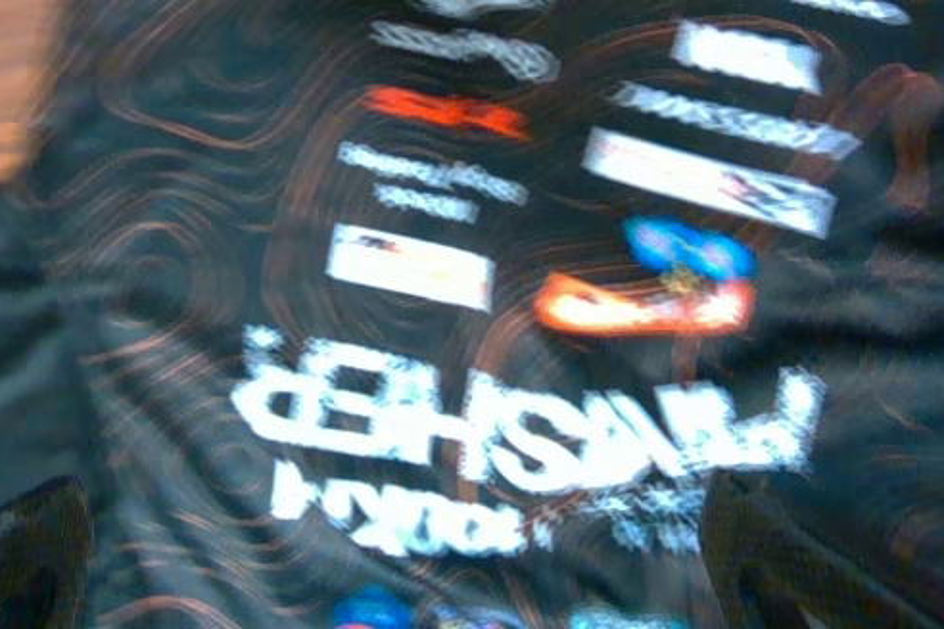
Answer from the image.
Q: lateral offset of the white label at pixel (768,196) from the end effector's fingertips.
A: 18.7 cm to the right.
Q: How far ahead of the fingertips, along the gripper's axis, is the white label at pixel (768,196)?
A: 23.1 cm.
